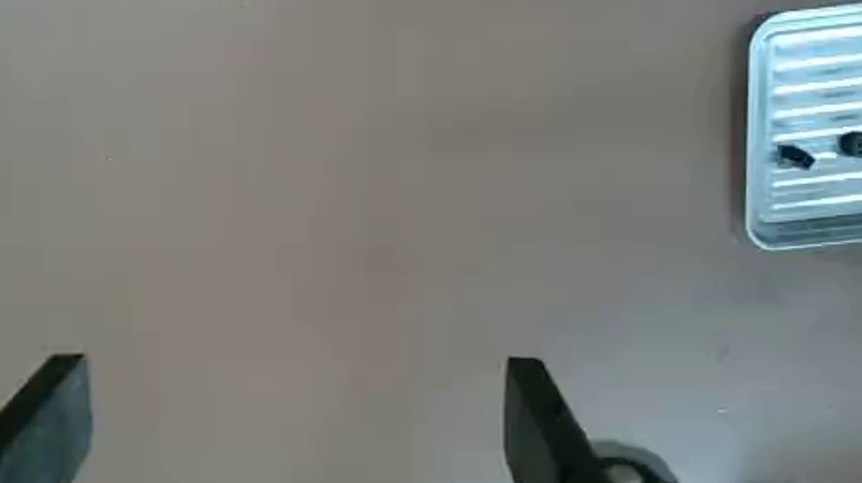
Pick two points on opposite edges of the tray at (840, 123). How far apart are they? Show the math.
True size: about 19.7 cm
Edges: (831, 8), (831, 245)
Apparent size = 245 - 8 = 237 px
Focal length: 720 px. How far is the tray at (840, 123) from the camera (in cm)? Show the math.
Depth = focal length * true size / apparent size = 720 * 19.7 / 237 = 59.8 cm
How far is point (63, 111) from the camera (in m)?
0.580
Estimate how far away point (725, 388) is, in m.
0.636
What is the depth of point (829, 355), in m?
0.628
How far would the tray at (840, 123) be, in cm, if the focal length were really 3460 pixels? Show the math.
Depth = focal length * true size / apparent size = 3460 * 19.7 / 237 = 287.6 cm
